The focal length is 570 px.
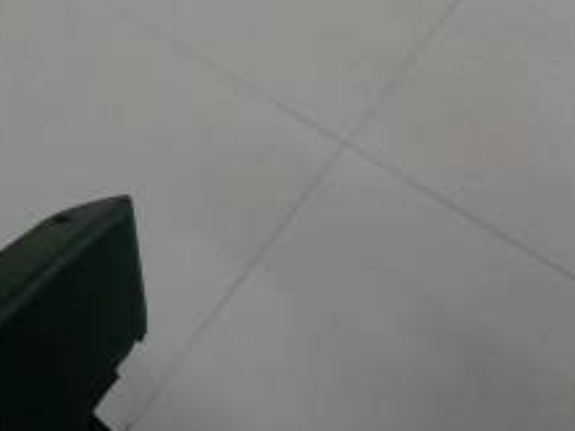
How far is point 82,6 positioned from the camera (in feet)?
0.80

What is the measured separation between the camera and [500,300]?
0.16 meters

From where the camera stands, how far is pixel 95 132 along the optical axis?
0.22 meters

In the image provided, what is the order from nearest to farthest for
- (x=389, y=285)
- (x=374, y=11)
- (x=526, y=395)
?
(x=526, y=395)
(x=389, y=285)
(x=374, y=11)

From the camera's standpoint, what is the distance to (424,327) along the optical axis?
16.1cm

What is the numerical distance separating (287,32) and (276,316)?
104mm

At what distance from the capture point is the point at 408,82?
190 mm

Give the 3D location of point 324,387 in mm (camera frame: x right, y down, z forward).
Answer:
(11, 48, 163)

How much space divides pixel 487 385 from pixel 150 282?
107mm

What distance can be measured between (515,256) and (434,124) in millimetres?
51

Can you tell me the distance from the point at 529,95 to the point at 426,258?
0.212ft

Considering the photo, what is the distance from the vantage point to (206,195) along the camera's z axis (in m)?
0.20

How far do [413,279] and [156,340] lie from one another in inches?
3.15

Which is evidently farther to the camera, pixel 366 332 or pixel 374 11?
pixel 374 11

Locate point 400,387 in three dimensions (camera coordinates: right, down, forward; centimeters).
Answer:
(3.2, 4.7, 15.7)

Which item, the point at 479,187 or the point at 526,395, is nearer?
the point at 526,395

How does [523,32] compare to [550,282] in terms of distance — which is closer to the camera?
[550,282]

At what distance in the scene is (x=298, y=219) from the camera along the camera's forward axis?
183mm

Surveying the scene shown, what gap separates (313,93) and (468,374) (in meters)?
0.10

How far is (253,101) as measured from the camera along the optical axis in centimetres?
20.4

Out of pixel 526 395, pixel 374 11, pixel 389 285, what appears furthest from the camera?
pixel 374 11

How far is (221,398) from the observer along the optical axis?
6.70 inches

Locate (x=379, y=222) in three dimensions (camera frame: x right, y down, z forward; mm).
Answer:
(29, 2, 175)
